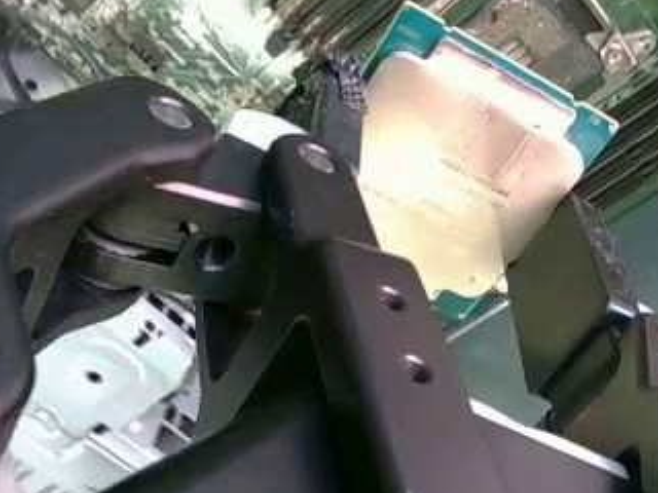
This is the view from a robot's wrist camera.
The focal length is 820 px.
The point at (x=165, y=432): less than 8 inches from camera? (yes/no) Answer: no
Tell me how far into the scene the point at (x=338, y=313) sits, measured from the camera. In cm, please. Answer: 8.2
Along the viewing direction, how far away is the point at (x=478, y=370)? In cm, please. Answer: 36.6
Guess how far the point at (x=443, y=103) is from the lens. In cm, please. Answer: 14.0
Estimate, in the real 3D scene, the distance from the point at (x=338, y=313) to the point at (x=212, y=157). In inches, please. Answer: 1.6
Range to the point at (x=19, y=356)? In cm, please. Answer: 6.6
